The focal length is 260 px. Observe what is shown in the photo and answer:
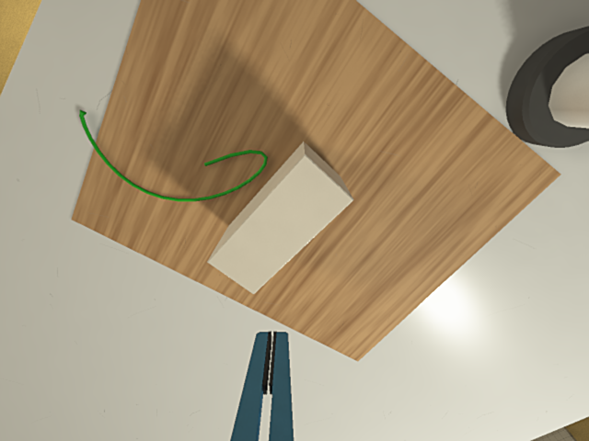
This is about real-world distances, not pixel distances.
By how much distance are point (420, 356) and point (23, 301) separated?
1.724 ft

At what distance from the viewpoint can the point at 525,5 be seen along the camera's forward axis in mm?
202

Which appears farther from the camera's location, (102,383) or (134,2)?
(102,383)

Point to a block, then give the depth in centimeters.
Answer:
(281,220), 20.0 centimeters

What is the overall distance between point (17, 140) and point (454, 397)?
62.8cm

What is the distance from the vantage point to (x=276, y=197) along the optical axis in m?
0.192

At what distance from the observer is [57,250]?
0.301 metres

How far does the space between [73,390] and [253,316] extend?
12.94 inches

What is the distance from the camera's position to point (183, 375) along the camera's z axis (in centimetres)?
38.3

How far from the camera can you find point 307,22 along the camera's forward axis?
0.208 meters

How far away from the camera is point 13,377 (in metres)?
0.392

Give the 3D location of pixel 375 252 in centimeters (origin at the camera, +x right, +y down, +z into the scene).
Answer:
(9.1, 3.6, 29.1)

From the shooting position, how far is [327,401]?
40.1cm

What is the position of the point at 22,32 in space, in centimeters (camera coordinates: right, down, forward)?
(-105.1, -72.7, 100.6)

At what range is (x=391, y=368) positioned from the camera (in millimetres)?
369

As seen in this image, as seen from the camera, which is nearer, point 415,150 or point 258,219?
point 258,219

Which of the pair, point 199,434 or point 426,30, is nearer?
point 426,30

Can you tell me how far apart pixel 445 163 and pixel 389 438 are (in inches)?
18.16
